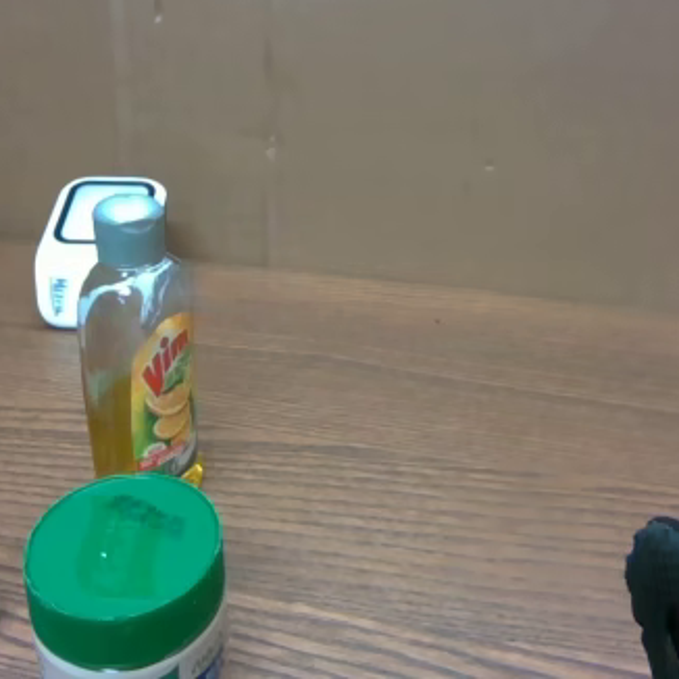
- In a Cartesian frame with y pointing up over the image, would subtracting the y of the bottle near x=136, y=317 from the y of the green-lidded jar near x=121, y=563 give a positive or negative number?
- Negative.
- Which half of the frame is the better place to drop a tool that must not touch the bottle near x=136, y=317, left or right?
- Right.
